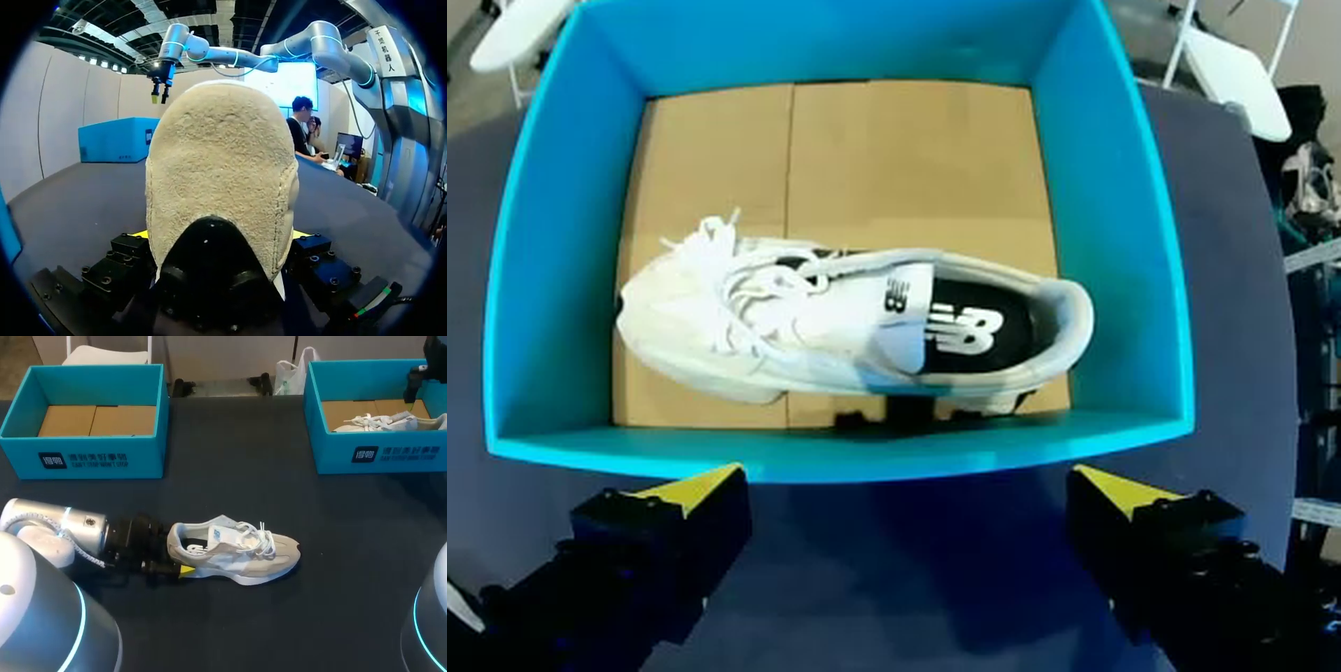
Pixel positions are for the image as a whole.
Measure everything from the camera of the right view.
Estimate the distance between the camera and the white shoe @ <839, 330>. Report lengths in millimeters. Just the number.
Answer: 215
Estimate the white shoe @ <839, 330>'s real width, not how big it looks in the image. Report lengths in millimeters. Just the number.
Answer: 74
